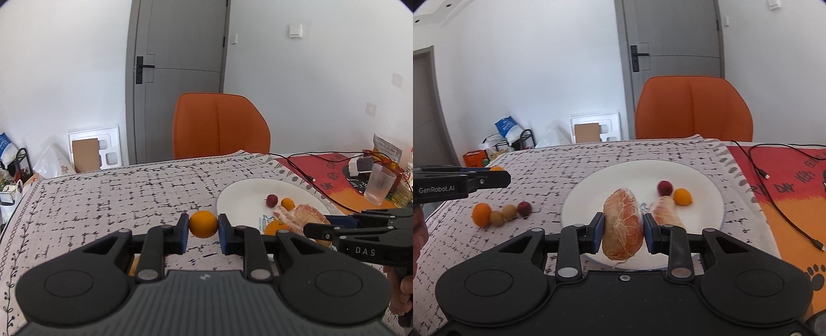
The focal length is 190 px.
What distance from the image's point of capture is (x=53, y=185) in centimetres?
35.0

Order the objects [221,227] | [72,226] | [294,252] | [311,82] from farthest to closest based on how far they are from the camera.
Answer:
[311,82] > [72,226] > [221,227] > [294,252]

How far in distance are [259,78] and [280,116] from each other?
13.47 inches

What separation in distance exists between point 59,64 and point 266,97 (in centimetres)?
165.1

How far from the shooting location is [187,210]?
33.0 cm

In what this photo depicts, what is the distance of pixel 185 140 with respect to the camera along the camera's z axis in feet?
2.270

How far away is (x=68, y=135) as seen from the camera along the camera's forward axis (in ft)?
4.300

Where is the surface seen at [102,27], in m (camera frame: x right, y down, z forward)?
(-0.814, -1.161, 1.035)

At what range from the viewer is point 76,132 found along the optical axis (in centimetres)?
133.3

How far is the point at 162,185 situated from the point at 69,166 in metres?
1.359

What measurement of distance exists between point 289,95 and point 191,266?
1132mm

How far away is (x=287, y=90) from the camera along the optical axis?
1.036m

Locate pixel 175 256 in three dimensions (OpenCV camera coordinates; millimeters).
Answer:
(-40, 115, 244)

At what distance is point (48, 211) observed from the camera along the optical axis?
273mm

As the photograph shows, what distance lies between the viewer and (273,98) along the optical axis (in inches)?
45.81

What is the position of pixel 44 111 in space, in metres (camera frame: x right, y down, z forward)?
(-1.346, -0.507, 1.133)

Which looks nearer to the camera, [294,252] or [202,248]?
[294,252]

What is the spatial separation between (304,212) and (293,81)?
1.043 metres

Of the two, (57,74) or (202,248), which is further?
(57,74)

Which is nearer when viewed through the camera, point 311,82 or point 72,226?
point 72,226

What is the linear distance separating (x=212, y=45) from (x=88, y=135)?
1343mm

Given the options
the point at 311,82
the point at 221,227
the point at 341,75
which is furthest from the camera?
the point at 311,82

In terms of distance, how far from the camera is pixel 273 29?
38.15 inches
